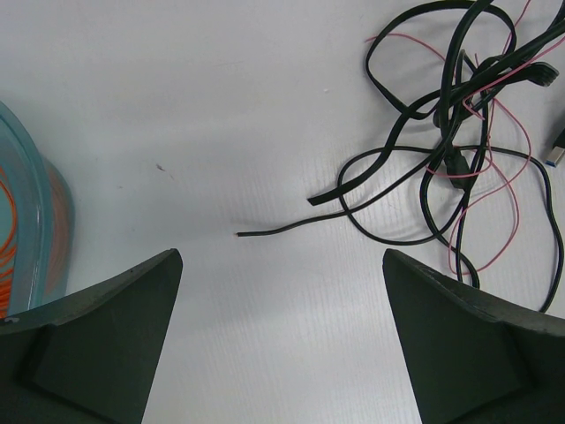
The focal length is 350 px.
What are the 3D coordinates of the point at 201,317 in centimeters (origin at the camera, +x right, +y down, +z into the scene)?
(-6.4, 7.7, 26.7)

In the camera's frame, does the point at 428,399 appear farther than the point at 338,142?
No

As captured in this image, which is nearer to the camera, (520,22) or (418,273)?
(418,273)

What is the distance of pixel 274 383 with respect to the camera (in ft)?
0.896

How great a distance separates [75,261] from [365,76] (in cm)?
25.8

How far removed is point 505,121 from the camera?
0.260 m

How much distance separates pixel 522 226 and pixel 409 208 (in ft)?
0.300

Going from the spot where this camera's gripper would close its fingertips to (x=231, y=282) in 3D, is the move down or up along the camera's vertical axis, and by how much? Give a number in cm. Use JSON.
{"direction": "down", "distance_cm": 3.2}

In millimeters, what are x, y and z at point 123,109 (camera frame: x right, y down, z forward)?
(-118, -79, 251)

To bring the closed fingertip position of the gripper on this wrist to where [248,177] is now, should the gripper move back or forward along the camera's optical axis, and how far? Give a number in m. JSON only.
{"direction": "forward", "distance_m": 0.109}

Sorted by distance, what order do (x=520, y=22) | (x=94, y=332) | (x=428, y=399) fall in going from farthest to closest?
1. (x=520, y=22)
2. (x=428, y=399)
3. (x=94, y=332)

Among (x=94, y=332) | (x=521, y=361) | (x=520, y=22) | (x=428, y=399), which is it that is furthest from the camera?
(x=520, y=22)

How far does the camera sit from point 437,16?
25.2cm

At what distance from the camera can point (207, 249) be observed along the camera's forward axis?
26.2cm

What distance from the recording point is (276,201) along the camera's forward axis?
0.854 feet

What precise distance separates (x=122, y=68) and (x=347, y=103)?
0.166m

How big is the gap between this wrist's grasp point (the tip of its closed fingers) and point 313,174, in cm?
12.3

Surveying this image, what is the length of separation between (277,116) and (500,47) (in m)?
0.174

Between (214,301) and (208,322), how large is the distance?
0.058 feet

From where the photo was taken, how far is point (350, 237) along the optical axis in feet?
0.867

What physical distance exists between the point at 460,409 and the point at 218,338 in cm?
21.1

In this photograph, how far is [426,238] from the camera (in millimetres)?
264

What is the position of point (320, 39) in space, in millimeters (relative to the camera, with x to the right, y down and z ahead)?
(26, -130, 251)

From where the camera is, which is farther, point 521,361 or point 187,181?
point 187,181

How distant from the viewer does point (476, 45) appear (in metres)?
0.255

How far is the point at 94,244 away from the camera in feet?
0.851

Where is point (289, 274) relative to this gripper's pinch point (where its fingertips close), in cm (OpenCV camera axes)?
(0.5, 2.6, 11.6)
